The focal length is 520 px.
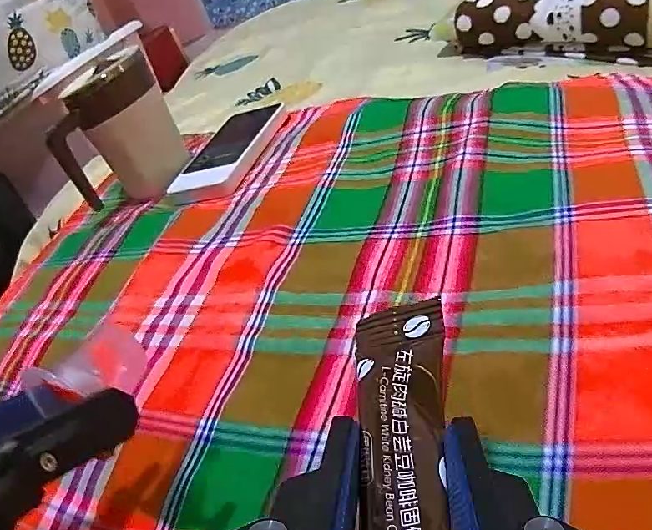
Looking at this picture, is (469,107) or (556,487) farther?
(469,107)

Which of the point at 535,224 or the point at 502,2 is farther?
the point at 502,2

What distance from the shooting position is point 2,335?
15.32 inches

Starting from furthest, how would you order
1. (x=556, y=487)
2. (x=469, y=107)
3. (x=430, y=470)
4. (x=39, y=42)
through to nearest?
(x=39, y=42) > (x=469, y=107) > (x=556, y=487) > (x=430, y=470)

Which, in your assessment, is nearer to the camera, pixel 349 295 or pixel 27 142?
pixel 349 295

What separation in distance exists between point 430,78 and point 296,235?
45.7 centimetres

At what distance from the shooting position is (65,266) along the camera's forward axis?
0.43 m

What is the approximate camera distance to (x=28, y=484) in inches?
4.77

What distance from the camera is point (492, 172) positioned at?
0.30 metres

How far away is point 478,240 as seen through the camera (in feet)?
0.87

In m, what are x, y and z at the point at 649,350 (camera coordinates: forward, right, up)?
(0.178, 0.131, -0.033)

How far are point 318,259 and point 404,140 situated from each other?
12.1cm

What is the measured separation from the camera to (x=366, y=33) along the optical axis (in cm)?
94.4

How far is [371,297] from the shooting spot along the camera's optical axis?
26.6 centimetres

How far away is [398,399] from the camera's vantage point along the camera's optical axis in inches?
4.90

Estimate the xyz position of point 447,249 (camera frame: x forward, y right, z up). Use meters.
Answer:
(0.271, 0.065, 0.009)

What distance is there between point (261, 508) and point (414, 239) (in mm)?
167

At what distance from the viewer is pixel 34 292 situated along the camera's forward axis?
424mm

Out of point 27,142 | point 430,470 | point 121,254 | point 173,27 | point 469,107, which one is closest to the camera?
point 430,470

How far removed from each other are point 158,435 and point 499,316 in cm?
17.9

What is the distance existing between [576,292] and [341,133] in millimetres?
246

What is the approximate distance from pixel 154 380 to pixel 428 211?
0.19 m

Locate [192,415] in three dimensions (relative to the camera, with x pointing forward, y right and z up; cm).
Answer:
(24.9, -6.9, -7.5)
